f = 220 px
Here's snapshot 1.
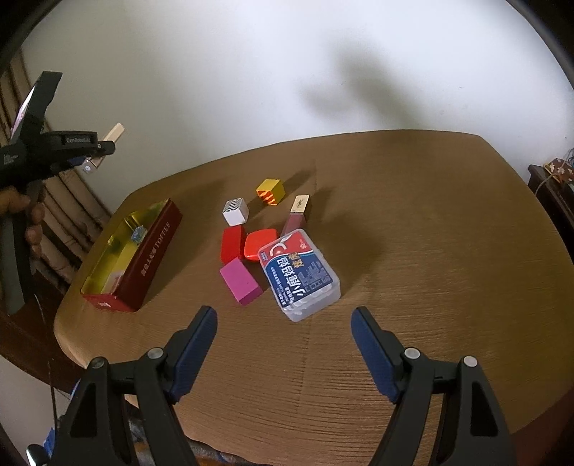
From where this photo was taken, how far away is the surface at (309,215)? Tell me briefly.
Estimated at 0.313 m.
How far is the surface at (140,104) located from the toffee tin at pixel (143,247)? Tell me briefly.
Estimated: 0.452 m.
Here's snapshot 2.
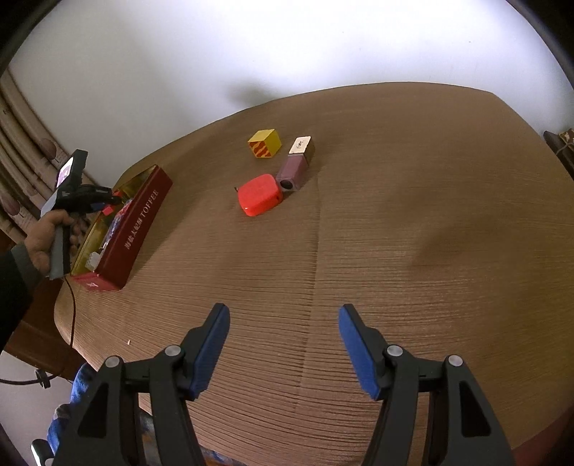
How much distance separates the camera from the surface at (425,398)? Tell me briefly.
Depth: 0.097 m.
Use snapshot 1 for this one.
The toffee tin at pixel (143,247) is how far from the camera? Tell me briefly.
Depth: 0.324 m.
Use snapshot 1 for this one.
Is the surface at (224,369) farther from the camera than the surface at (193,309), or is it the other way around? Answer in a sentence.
The surface at (193,309) is deeper.
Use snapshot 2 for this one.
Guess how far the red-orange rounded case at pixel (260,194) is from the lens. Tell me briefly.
About 0.237 m.
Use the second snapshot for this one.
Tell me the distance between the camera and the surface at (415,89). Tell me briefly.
Close to 0.300 m.
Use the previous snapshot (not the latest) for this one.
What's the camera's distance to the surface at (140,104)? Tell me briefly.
0.431 m or so.
